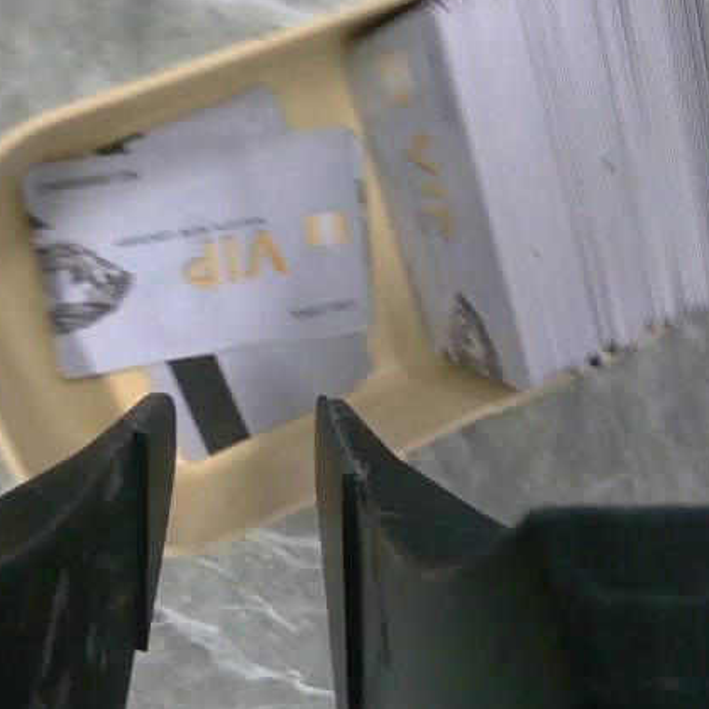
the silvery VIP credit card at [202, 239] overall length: 3.5 in
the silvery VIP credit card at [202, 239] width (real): 2.2 in
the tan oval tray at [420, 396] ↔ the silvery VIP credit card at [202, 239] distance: 2.9 in
